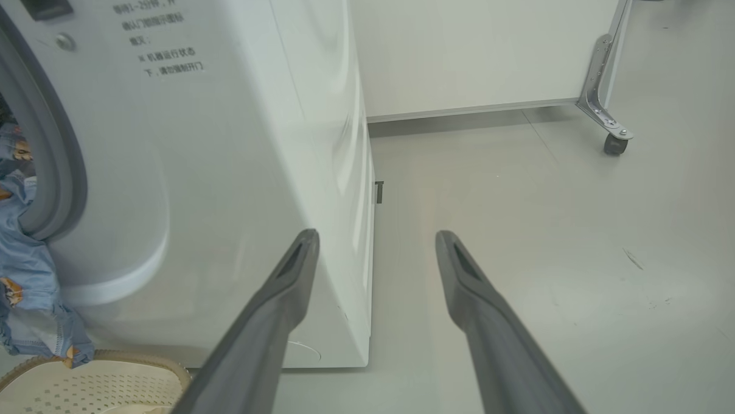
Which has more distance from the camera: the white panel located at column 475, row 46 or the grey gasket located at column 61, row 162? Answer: Probably the white panel.
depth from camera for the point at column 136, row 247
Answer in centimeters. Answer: Close to 25.2 cm.
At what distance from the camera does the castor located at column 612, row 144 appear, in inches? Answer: I'd say 28.4 in.
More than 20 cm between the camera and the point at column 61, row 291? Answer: Yes.
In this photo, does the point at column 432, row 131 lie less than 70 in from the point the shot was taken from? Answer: Yes.
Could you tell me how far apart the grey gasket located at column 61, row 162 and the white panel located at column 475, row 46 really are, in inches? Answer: Straight line: 30.8 in.
